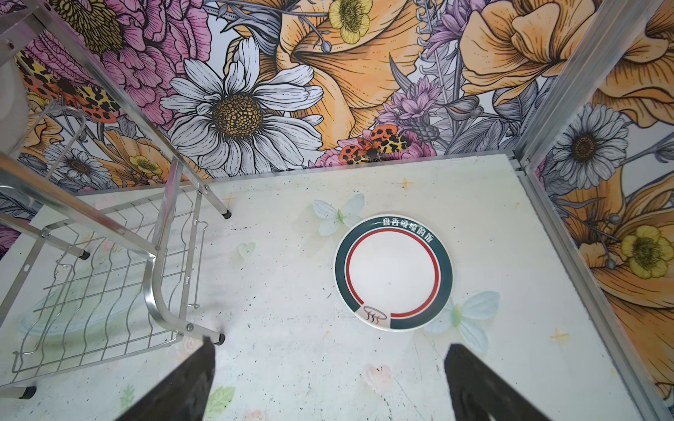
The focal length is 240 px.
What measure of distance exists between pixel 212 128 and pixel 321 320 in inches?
15.99

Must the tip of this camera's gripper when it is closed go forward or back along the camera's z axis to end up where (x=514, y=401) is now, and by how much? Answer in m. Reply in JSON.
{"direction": "back", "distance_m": 0.031}

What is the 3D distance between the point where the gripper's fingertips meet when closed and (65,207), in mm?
255

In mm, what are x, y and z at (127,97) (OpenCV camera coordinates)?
(-250, -146, 291)

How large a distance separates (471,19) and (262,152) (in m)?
0.41

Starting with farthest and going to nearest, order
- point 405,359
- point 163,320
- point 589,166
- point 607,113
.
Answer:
point 589,166
point 607,113
point 405,359
point 163,320

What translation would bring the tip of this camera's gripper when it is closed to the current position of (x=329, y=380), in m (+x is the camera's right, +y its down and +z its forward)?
(0.000, 0.150, 0.228)

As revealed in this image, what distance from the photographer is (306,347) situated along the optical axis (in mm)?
347

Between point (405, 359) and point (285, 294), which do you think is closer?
point (405, 359)

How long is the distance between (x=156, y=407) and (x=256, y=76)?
437 mm

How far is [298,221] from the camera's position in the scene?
462 millimetres

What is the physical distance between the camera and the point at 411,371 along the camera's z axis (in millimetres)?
314

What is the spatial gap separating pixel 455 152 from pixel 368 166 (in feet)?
0.64

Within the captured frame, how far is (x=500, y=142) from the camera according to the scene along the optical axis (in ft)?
1.62

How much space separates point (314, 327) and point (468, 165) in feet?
1.35

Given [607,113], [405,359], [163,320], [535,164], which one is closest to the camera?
[163,320]

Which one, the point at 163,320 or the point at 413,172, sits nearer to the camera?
the point at 163,320

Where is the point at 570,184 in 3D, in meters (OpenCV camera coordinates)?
(0.422, -0.064, 0.414)

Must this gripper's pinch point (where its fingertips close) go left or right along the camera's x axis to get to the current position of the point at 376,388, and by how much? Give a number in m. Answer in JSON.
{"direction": "right", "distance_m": 0.061}

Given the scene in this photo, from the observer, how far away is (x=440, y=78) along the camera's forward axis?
0.39 m

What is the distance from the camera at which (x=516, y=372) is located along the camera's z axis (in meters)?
0.30

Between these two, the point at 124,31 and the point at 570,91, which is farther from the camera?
the point at 570,91

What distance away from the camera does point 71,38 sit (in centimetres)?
23.9

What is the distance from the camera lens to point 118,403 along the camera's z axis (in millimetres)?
345

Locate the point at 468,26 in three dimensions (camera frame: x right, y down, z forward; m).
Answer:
(0.195, -0.261, 0.334)

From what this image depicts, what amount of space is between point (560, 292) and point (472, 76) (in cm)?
33.6

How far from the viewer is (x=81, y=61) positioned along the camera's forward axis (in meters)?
0.25
